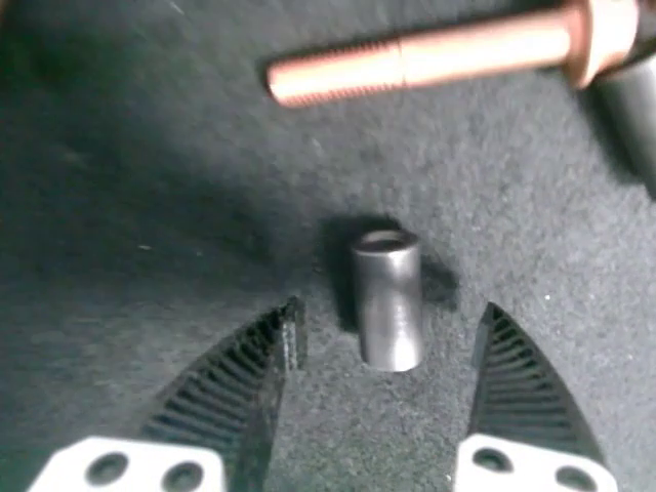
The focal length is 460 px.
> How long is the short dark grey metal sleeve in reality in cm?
Maybe 4.0 centimeters.
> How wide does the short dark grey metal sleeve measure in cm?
Close to 1.8 centimeters.
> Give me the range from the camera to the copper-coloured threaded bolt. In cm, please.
The copper-coloured threaded bolt sits about 11.2 centimeters away.
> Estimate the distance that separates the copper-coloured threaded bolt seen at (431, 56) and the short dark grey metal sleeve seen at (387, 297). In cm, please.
Approximately 6.1 centimeters.
